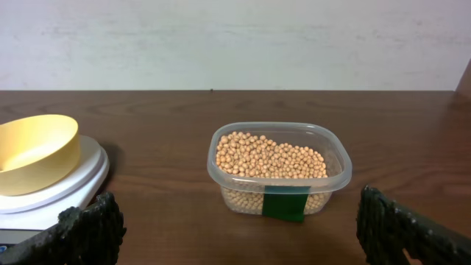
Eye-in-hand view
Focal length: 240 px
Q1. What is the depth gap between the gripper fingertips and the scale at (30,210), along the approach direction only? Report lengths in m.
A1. 0.132

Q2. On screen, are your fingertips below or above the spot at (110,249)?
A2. above

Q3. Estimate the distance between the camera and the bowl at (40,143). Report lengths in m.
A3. 0.328

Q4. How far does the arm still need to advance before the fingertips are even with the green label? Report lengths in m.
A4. 0.136

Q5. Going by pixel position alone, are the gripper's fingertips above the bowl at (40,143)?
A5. no

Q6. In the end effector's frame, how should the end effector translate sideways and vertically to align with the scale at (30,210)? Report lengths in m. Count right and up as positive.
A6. -0.229, -0.121

